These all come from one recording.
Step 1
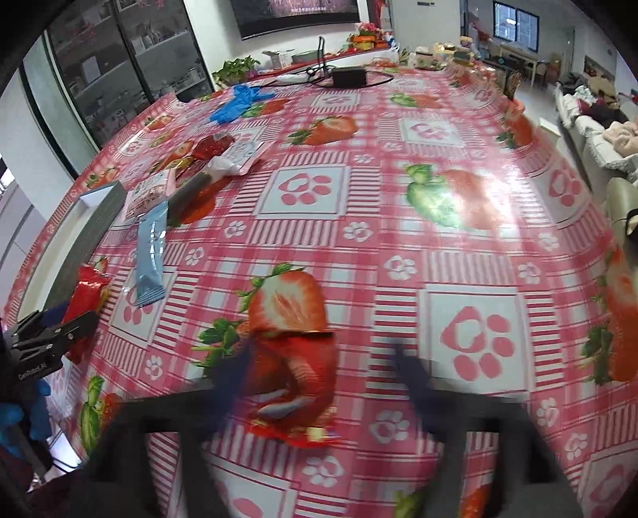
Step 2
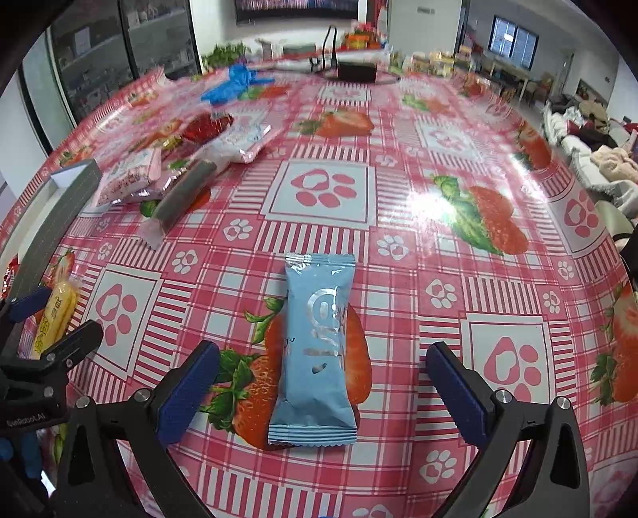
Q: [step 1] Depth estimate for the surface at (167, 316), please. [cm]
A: 15.4 cm
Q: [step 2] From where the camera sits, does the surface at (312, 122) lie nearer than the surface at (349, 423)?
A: No
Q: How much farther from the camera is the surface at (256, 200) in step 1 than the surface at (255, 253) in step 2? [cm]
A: 6.5 cm
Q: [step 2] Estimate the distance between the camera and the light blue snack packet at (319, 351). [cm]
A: 9.6 cm
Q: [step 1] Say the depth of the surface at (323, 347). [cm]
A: 12.1 cm
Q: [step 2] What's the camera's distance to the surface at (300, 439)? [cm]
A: 8.0 cm
